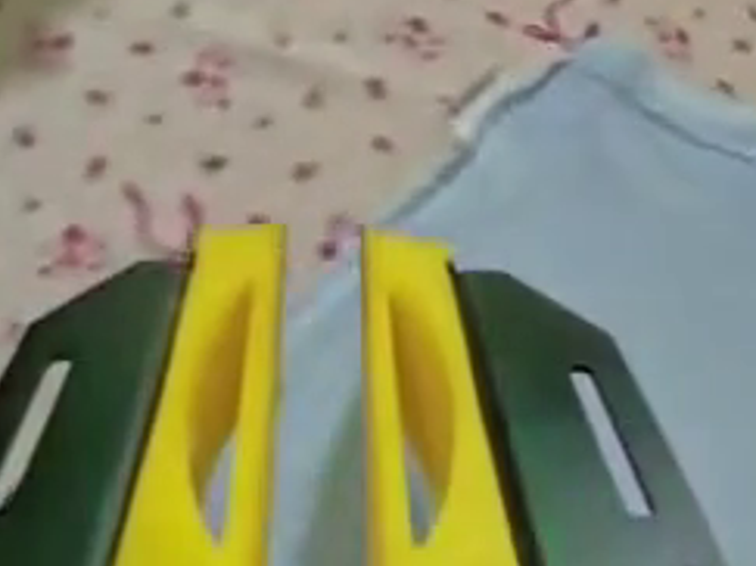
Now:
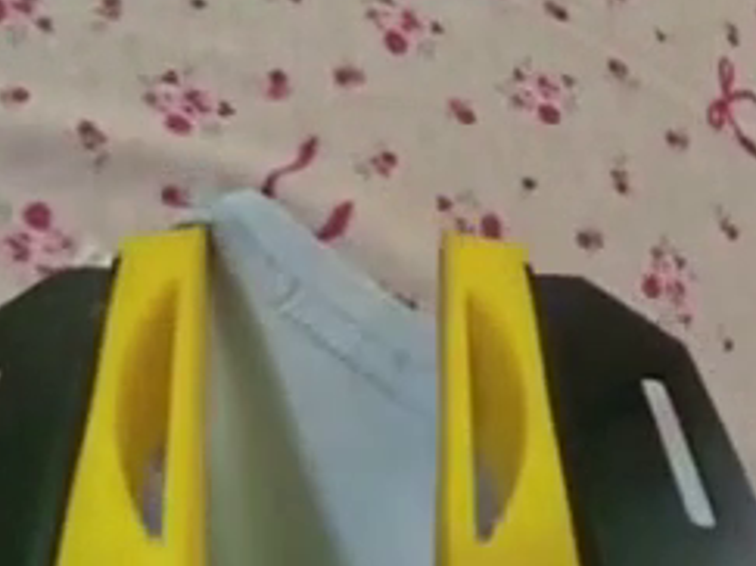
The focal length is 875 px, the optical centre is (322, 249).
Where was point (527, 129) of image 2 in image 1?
out of view
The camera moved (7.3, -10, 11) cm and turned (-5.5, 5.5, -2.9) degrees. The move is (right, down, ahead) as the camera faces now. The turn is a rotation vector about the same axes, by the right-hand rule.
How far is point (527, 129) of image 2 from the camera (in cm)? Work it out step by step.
Match in image 1: out of view, so can't triangulate
Depth by eye: about 22.1 cm
